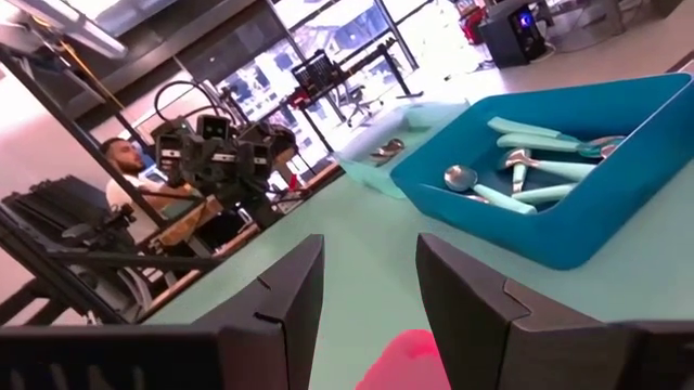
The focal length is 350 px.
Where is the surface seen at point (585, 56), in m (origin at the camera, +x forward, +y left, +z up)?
(3.212, -2.199, 1.301)

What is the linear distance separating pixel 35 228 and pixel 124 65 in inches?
119.21

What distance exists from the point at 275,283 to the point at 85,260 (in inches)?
31.16

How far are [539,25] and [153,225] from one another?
4338 mm

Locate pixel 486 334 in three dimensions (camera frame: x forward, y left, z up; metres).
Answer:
(0.068, -0.027, -0.026)

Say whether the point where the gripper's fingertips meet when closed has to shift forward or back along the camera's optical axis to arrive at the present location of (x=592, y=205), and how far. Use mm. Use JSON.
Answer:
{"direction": "forward", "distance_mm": 151}

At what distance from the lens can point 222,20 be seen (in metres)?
3.327

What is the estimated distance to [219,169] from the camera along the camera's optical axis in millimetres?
632

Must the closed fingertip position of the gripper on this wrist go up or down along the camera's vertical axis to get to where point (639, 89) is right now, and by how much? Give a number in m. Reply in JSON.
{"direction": "up", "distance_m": 0.119}

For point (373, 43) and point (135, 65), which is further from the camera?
point (373, 43)

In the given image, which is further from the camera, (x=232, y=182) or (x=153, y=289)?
(x=153, y=289)

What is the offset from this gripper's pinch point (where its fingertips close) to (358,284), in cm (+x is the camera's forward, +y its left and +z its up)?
(30.6, -0.5, -8.1)

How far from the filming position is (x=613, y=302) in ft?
0.772

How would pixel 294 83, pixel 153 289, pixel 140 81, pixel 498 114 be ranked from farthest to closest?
pixel 294 83
pixel 140 81
pixel 153 289
pixel 498 114

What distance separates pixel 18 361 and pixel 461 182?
457 millimetres

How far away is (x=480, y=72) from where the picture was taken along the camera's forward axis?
384.6cm

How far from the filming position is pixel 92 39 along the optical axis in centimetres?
271.2

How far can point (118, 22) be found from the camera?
118.49 inches

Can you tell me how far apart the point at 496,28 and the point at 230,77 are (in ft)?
9.393

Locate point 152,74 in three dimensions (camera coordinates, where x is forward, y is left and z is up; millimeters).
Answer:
(3213, 1755, 1140)

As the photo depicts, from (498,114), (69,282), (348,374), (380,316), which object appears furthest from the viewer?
(69,282)

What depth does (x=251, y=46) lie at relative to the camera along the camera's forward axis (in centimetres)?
346.7

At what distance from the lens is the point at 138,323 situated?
767mm

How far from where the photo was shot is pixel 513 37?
3774 millimetres

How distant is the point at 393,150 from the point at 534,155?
319 millimetres

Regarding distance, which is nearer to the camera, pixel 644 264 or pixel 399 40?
pixel 644 264

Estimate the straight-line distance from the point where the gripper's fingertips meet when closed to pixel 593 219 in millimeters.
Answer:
235
